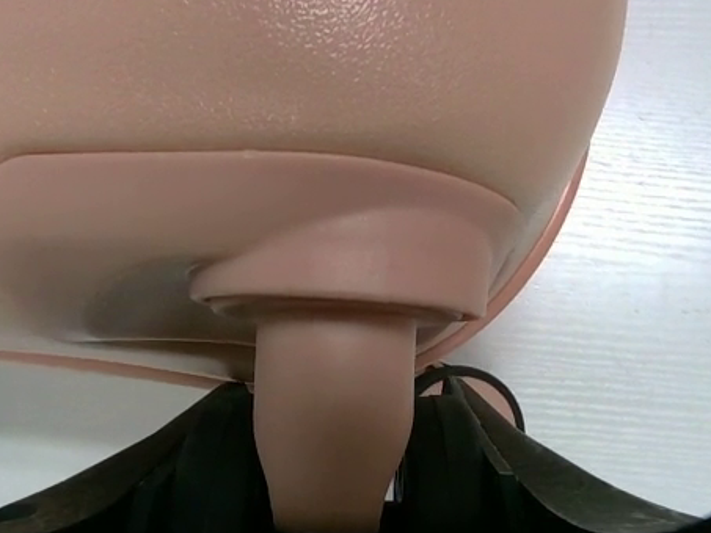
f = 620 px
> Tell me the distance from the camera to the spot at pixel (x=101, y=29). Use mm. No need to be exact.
About 76 mm.
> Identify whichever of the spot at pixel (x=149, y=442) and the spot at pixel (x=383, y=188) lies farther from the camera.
The spot at pixel (x=149, y=442), it's more distant.
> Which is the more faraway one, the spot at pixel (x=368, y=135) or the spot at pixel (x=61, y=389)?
the spot at pixel (x=61, y=389)
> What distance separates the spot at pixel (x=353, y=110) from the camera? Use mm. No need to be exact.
The camera is 74 mm from the spot at pixel (x=353, y=110).
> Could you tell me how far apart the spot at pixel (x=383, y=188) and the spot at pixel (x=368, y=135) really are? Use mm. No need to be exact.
About 7 mm.
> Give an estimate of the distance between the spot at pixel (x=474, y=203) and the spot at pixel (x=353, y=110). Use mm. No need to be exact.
That's roughly 20 mm.
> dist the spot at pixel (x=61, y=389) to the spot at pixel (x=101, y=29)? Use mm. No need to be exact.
I'd say 280 mm.
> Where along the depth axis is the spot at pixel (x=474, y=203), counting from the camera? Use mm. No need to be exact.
It's about 81 mm away.
